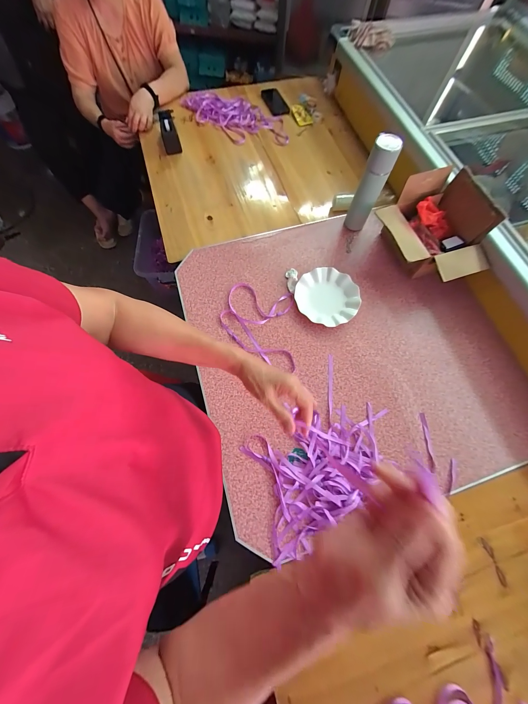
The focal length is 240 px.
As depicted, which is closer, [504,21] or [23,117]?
[504,21]

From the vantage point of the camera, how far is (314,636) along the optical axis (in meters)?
0.19

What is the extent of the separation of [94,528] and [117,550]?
21 millimetres

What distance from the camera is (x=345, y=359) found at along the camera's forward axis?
66.2 centimetres

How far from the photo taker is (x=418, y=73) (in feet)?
3.71

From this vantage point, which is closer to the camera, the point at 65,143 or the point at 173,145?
the point at 173,145

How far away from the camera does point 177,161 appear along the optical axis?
3.128ft

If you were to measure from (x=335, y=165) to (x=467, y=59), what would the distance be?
1.29 m

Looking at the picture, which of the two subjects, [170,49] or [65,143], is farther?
[65,143]

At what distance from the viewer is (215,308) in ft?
2.32

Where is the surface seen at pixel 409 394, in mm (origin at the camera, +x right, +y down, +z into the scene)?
(378, 110, 633)

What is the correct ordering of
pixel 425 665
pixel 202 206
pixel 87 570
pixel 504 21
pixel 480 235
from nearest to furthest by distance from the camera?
1. pixel 87 570
2. pixel 425 665
3. pixel 480 235
4. pixel 202 206
5. pixel 504 21

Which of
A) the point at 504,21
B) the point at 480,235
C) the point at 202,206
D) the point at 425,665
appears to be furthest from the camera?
the point at 504,21

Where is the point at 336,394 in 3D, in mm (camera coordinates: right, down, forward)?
(188, 110, 632)

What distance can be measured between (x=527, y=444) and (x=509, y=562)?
26.4cm

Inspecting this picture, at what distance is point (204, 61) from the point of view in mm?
1856

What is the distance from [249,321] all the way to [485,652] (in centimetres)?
84.6

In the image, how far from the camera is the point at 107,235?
1663 millimetres

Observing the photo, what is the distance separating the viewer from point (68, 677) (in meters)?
0.12

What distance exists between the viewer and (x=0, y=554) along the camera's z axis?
122 millimetres

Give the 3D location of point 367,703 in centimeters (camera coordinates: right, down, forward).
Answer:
(18.9, 64.5, 44.7)

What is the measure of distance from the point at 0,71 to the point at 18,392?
214.4 centimetres

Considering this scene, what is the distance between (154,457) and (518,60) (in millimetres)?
2362
